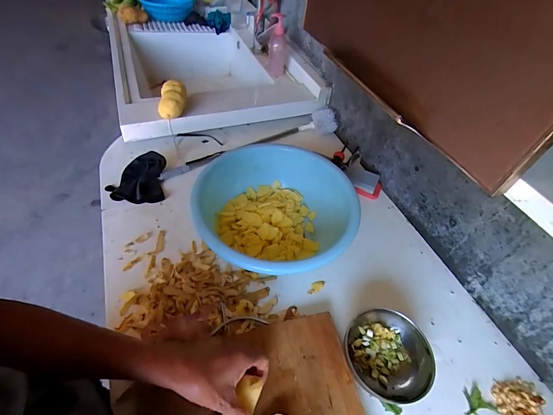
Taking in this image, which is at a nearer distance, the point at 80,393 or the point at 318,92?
the point at 80,393

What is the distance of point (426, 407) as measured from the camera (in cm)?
48.8

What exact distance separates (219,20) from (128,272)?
1.192 meters

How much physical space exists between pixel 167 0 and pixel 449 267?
1521 mm

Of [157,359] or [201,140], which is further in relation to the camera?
[201,140]

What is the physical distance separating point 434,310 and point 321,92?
67.0cm

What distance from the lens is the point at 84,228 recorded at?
1.610 metres

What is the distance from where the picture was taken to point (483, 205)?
0.552m

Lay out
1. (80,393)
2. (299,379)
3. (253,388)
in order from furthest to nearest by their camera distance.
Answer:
1. (299,379)
2. (253,388)
3. (80,393)

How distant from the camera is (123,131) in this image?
80.2 centimetres

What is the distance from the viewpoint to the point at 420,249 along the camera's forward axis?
0.693 meters

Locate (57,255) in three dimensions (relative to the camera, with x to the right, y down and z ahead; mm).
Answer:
(-1154, 256, 1569)

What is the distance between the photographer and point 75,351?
0.349 meters

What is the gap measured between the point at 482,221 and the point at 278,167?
440 mm

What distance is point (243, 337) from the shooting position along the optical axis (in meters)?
0.515

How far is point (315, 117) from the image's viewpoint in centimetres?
93.4

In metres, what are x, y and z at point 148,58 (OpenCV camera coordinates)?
(-0.583, -0.677, 1.354)

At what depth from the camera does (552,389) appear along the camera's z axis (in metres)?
0.522

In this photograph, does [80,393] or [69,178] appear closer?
[80,393]

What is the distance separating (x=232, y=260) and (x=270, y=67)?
851mm

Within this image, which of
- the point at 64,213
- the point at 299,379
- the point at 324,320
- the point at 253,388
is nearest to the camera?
the point at 253,388

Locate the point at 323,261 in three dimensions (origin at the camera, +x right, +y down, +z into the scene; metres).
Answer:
(0.081, 0.093, 0.515)

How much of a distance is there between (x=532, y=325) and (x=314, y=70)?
34.77 inches
